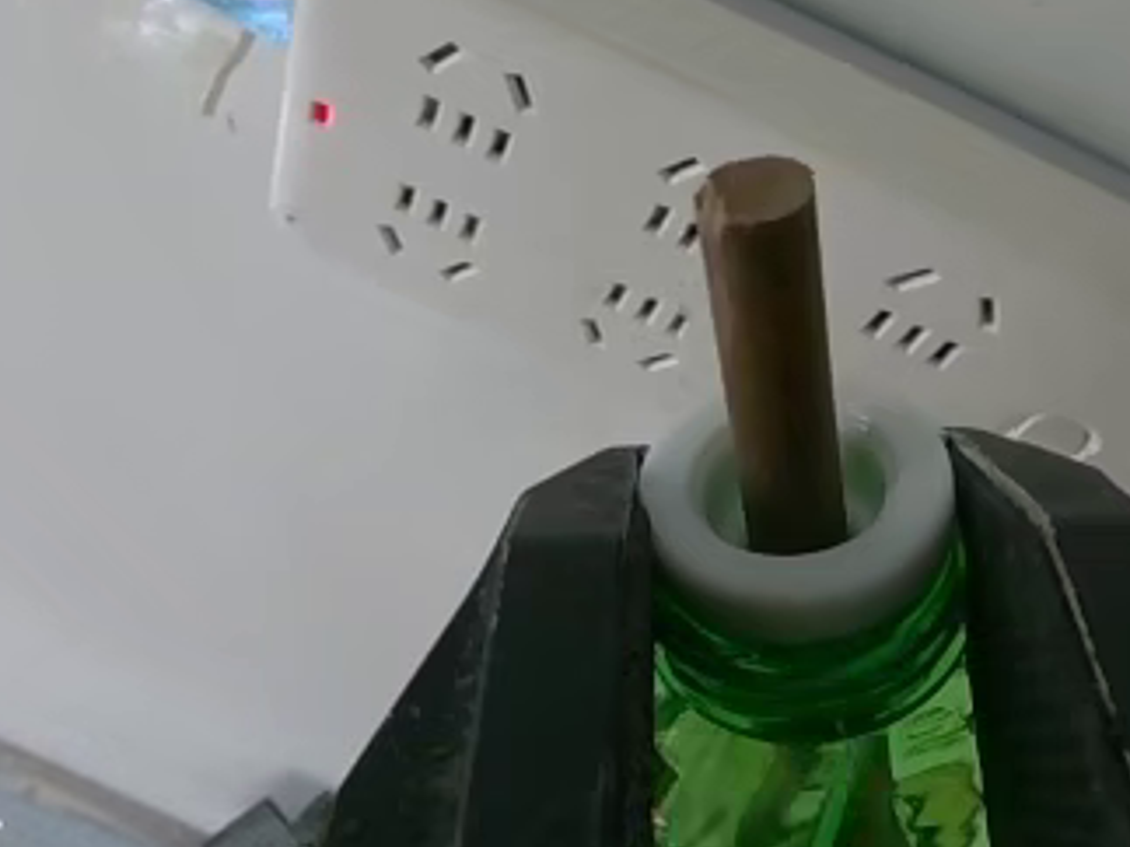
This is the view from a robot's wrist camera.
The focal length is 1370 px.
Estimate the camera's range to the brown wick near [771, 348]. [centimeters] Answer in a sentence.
The photo places the brown wick near [771, 348] at a depth of 8.3cm.

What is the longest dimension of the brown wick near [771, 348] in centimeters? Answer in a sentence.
The estimate for the length of the brown wick near [771, 348] is 2.6cm.

